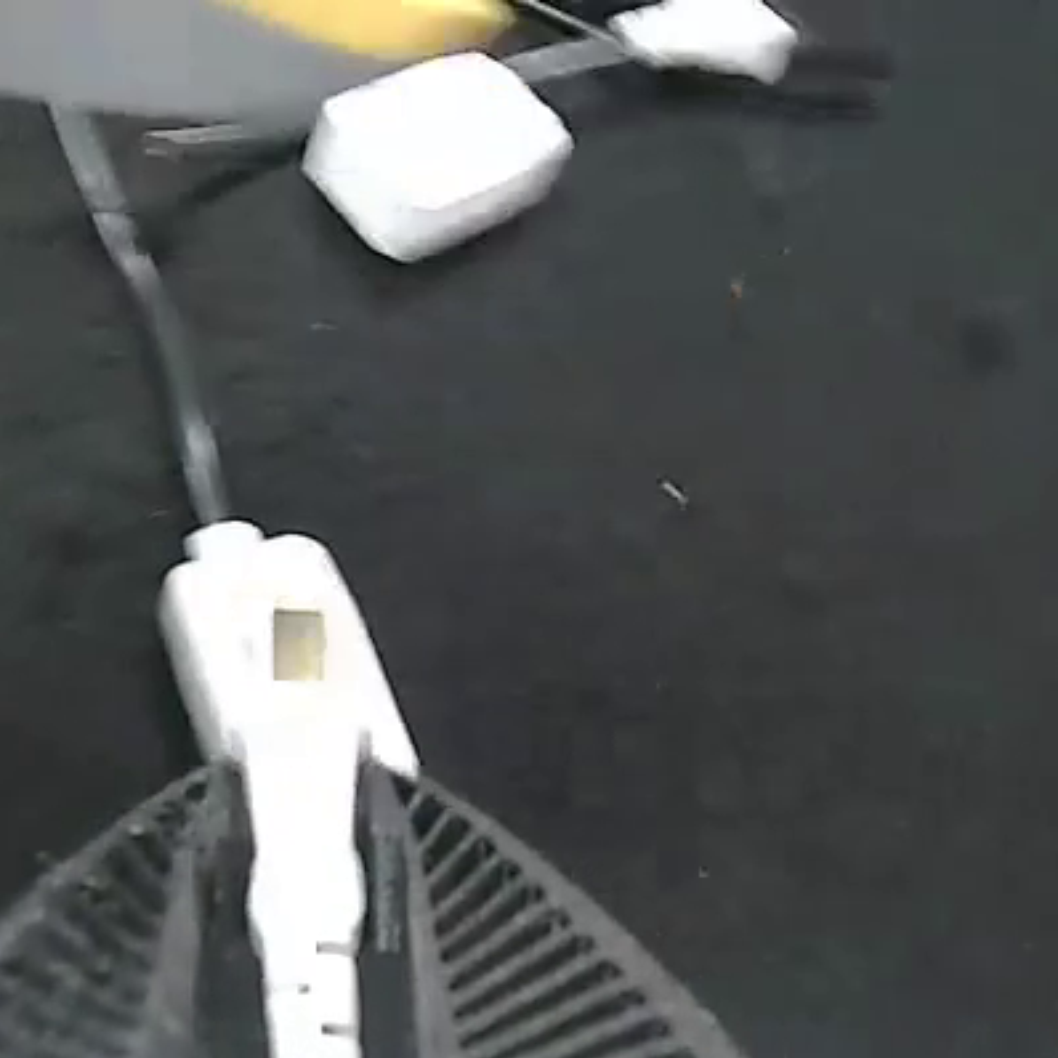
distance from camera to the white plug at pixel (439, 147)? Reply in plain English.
From where the picture was taken, the white plug at pixel (439, 147) is about 0.248m away.

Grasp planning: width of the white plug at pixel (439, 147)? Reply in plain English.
The real-world width of the white plug at pixel (439, 147) is close to 0.036m.

